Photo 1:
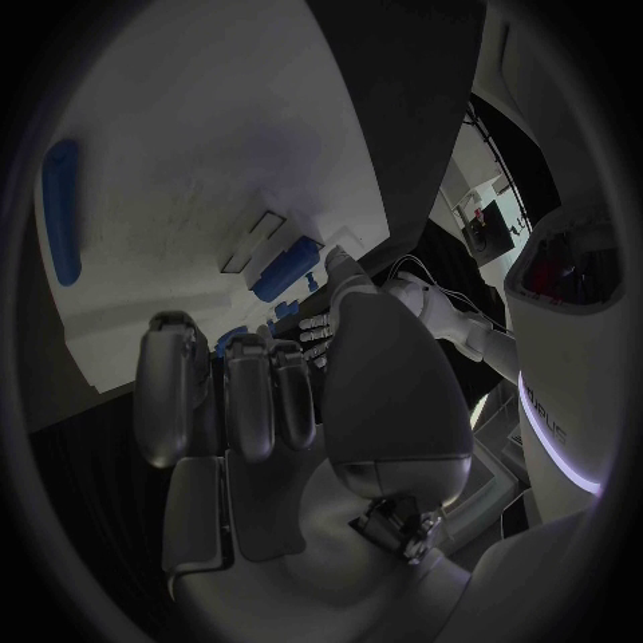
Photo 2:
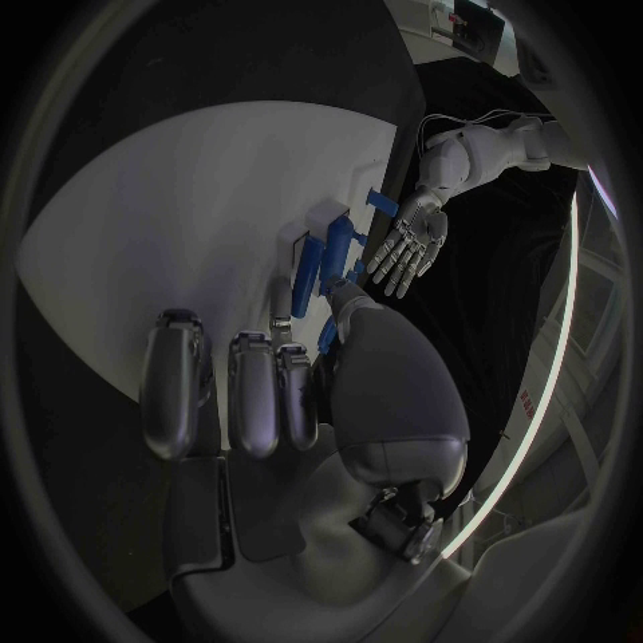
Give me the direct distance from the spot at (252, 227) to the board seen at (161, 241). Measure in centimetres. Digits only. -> 5.0
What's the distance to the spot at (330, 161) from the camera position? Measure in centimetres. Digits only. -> 12.5
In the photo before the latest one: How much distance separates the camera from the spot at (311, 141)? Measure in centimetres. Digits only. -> 7.9
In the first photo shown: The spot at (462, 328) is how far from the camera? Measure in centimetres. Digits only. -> 44.5
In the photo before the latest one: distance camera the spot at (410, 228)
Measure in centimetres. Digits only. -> 34.1
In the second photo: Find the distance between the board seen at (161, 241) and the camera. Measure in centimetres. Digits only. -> 5.2
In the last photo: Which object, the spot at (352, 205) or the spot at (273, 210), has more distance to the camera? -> spot at (352, 205)
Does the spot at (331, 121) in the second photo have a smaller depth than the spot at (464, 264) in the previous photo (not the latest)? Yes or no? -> Yes
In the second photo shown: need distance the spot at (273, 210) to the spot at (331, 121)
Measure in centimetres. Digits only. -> 7.4
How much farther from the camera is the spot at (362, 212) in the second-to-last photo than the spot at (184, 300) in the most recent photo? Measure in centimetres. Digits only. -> 10.8
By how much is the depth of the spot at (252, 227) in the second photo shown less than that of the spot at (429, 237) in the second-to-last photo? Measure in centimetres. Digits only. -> 110.4
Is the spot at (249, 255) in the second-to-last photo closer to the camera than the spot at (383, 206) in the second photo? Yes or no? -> Yes
